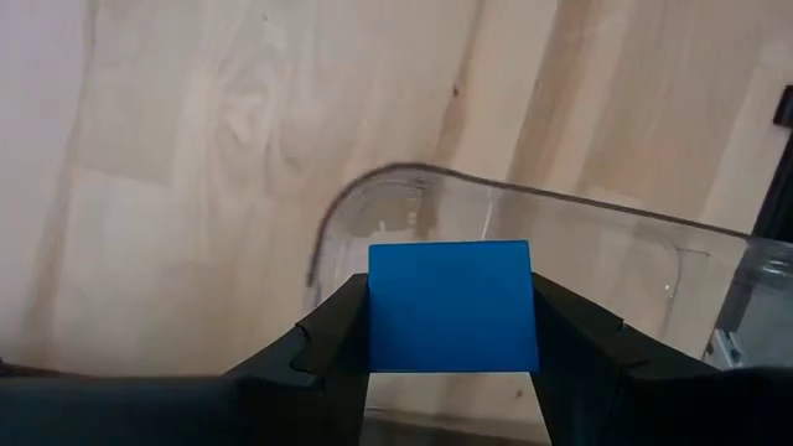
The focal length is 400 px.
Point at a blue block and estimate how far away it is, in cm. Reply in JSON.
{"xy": [450, 289], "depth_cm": 9.1}
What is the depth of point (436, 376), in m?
0.259
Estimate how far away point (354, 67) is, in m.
0.221
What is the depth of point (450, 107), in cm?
23.3
